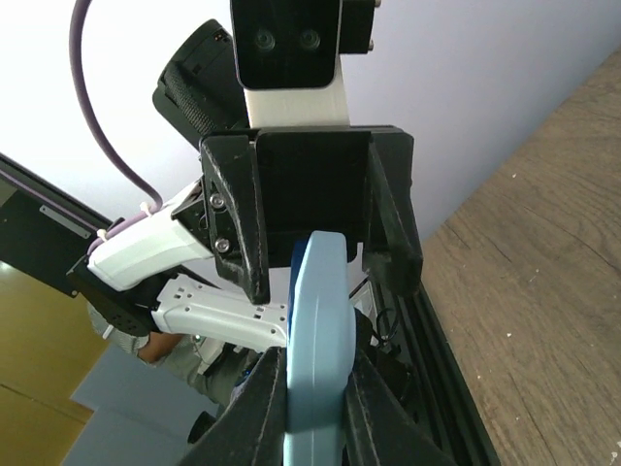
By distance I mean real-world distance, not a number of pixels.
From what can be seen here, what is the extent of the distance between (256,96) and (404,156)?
7.1cm

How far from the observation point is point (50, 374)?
2894 mm

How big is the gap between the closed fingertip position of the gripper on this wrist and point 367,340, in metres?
0.371

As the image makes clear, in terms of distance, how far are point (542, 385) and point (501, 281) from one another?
14.3 cm

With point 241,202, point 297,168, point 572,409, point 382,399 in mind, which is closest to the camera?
point 382,399

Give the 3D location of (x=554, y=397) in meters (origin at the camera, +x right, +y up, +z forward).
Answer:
(0.212, -0.142, 0.322)

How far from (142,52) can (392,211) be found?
623 millimetres

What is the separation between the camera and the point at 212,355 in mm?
1381

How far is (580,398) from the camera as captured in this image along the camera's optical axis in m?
0.304

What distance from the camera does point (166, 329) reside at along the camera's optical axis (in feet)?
1.488

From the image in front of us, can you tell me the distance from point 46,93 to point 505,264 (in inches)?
29.87

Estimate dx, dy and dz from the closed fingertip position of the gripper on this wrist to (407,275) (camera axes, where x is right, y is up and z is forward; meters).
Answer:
(0.029, 0.021, 0.023)

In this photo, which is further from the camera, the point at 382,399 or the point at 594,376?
the point at 594,376

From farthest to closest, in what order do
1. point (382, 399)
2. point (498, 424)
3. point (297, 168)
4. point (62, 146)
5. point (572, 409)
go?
point (62, 146)
point (498, 424)
point (572, 409)
point (297, 168)
point (382, 399)

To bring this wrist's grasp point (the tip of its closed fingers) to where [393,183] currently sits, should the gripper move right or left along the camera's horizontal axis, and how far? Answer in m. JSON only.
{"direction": "right", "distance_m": 0.030}

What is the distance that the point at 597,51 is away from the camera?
58.4 cm

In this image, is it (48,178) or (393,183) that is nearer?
(393,183)

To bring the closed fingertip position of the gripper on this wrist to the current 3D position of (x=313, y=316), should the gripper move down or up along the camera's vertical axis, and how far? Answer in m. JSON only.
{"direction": "up", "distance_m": 0.018}

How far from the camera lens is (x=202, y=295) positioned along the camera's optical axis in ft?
1.480

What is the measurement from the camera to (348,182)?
7.03 inches

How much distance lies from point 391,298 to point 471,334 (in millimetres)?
206

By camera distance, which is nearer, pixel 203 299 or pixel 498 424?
pixel 498 424

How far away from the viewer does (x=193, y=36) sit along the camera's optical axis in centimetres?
22.2

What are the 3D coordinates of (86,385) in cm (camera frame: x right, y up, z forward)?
(-177.7, -122.6, 300.1)

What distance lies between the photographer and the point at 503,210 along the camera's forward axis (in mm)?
528

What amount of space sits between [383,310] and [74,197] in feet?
2.034

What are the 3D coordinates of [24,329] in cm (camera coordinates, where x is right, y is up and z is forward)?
(-215.7, -73.5, 284.4)
